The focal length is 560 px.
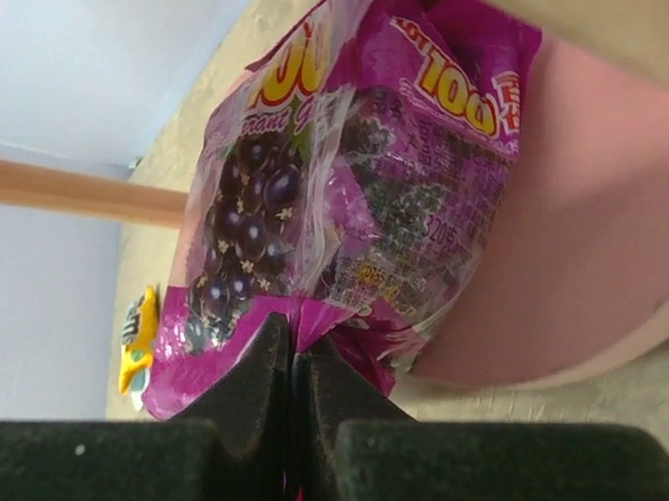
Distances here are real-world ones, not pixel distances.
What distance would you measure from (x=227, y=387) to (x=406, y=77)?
87mm

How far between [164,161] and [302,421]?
62.1cm

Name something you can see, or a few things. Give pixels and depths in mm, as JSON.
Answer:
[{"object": "bottom board", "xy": [642, 207], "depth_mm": 137}]

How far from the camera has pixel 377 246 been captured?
0.420 feet

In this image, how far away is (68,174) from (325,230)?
0.307 meters

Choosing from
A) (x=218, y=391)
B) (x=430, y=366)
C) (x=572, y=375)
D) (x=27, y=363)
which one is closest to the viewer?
(x=218, y=391)

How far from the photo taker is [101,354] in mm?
793

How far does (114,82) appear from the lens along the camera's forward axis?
2.114ft

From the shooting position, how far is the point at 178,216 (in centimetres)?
41.5

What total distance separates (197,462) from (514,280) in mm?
146

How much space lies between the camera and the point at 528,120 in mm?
170

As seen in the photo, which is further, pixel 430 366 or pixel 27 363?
pixel 27 363

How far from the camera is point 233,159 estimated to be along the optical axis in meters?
0.176

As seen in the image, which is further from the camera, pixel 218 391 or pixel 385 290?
pixel 385 290

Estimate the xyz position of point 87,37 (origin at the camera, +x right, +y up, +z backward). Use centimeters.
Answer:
(-25.8, 22.2, -56.7)

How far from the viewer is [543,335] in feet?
0.507

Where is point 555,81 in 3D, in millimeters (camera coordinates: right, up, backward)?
(63, 48, -163)

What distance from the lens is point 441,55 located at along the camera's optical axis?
14.3 centimetres
